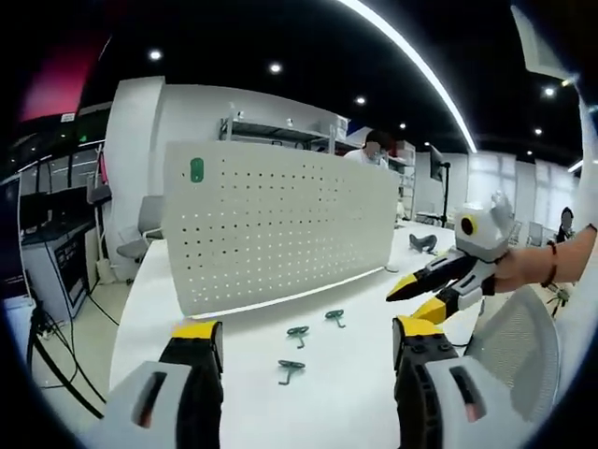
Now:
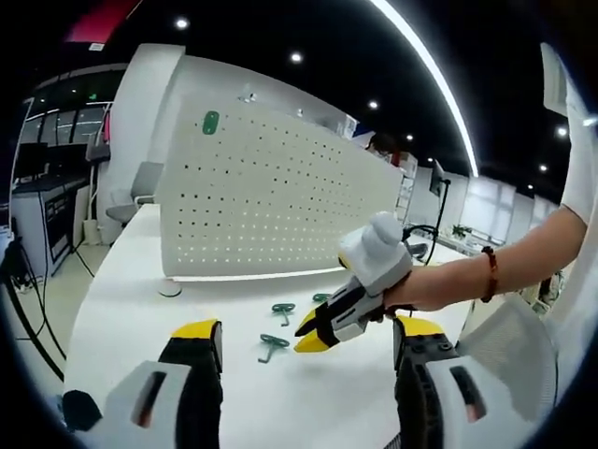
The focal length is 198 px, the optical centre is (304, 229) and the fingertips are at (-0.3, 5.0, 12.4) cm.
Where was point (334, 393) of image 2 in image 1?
[349, 406]
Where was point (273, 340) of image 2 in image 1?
[290, 364]
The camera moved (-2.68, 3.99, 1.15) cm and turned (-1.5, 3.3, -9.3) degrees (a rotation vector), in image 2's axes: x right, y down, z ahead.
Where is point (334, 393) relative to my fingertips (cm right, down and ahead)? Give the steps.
Match in image 1: (349, 406)
Lens distortion: too large to triangulate
Estimated depth ~ 19.0 cm
Right of the camera ~ 3.9 cm
Down from the camera ~ 21.4 cm
Offset = (right, down, depth) - fingertips = (3.9, 21.4, 19.0) - (-0.3, 5.0, 12.4) = (4.2, 16.4, 6.6) cm
Would the fingertips close on that exact spot? no
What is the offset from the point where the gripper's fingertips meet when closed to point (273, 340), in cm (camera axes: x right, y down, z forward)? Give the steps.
Match in image 1: (290, 364)
Lens distortion: too large to triangulate
Estimated depth ~ 25.5 cm
Right of the camera ~ -4.5 cm
Down from the camera ~ 16.2 cm
Offset = (right, down, depth) - fingertips = (-4.5, 16.2, 25.5) - (-0.3, 5.0, 12.4) = (-4.2, 11.2, 13.1) cm
Would the fingertips close on that exact spot? no
